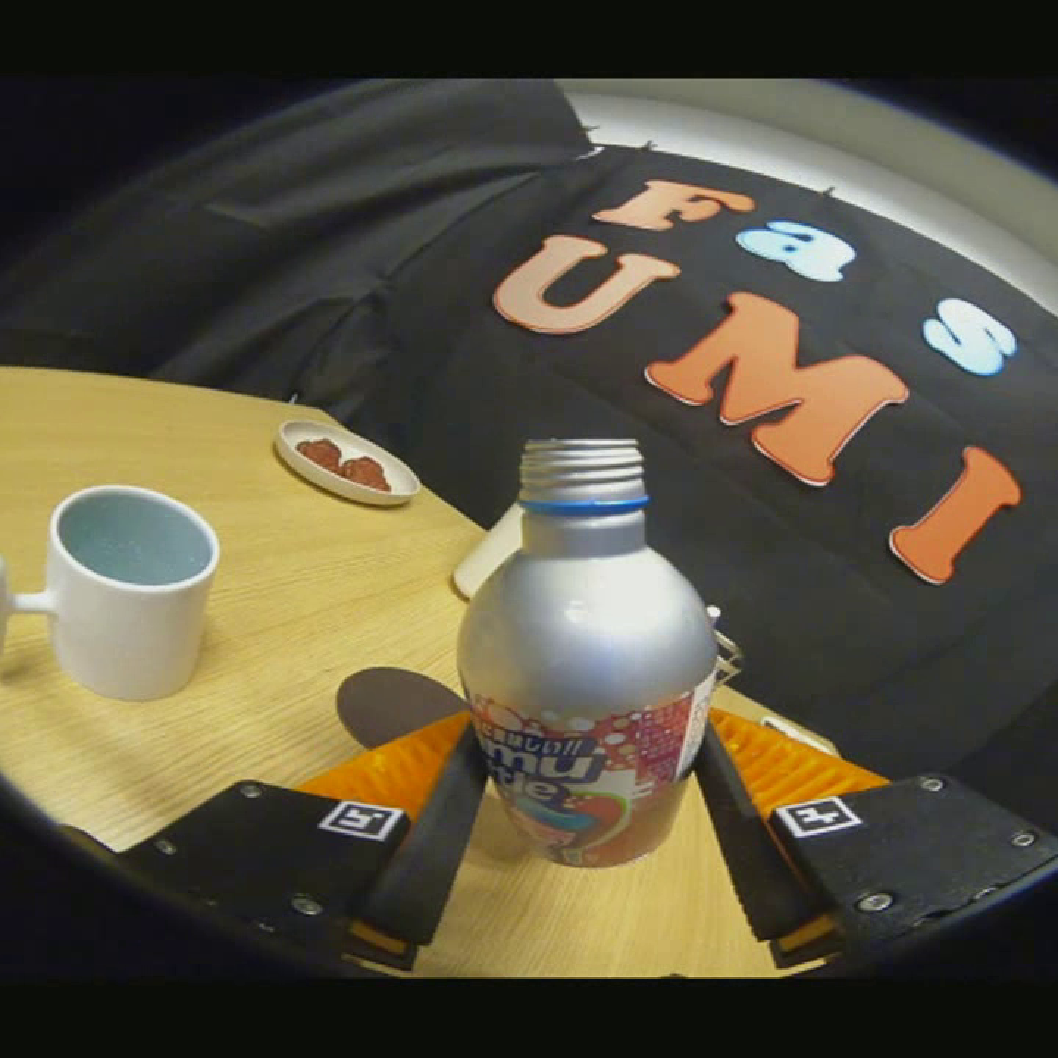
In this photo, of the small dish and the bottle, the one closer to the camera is the bottle.
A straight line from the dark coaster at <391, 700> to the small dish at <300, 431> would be 457mm long.
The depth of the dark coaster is 275mm.
